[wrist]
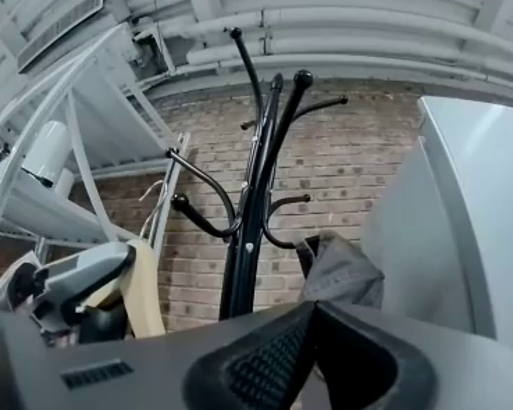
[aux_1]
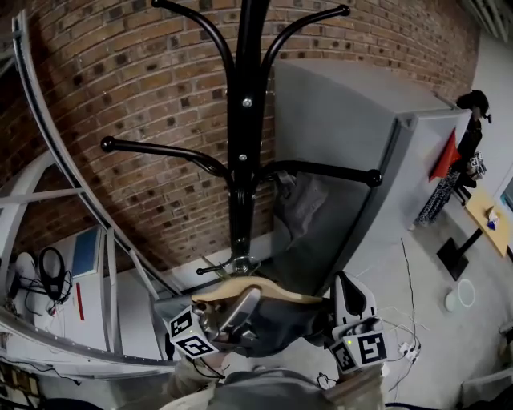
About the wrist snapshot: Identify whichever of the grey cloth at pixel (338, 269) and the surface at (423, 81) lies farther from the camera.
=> The surface at (423, 81).
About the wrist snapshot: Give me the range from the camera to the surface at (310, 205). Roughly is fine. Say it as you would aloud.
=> Eighty-seven centimetres.
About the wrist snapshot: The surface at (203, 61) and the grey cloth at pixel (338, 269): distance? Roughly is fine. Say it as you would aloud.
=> One hundred forty centimetres.
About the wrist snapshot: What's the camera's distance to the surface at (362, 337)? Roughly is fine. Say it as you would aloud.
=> Six centimetres.
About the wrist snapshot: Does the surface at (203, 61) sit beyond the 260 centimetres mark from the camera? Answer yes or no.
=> No.
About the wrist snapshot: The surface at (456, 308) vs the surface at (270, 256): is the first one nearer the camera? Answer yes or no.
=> Yes.
